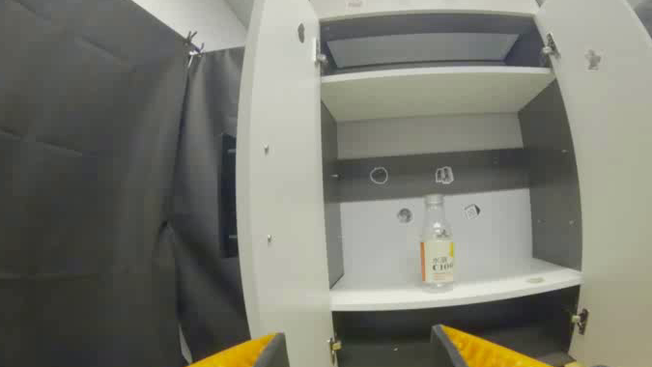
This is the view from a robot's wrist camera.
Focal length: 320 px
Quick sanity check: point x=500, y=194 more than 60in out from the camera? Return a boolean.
False
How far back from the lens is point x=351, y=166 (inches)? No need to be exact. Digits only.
31
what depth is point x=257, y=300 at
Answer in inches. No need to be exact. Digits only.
11
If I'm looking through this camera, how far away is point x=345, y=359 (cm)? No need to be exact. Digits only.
58
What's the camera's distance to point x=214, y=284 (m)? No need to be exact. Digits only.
0.98
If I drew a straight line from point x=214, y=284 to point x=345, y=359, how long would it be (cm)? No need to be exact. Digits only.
59
